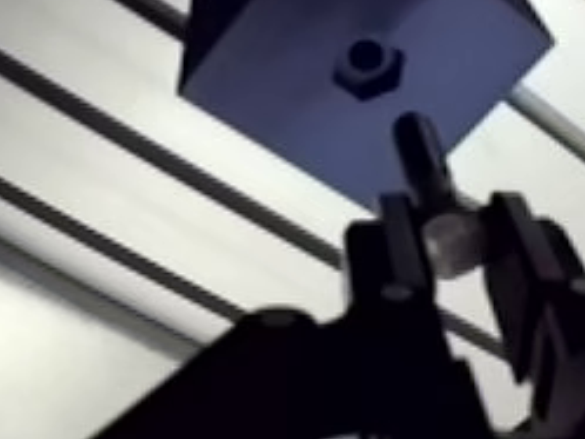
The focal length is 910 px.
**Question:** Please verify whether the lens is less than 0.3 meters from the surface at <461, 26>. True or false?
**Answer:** true

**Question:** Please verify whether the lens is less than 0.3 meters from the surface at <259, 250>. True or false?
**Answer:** false

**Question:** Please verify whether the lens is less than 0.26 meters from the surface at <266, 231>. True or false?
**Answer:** false

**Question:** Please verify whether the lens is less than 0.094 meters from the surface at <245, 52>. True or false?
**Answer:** false

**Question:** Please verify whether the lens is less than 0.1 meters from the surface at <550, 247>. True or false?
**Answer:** false

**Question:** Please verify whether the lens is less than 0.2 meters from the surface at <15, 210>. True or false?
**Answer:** false

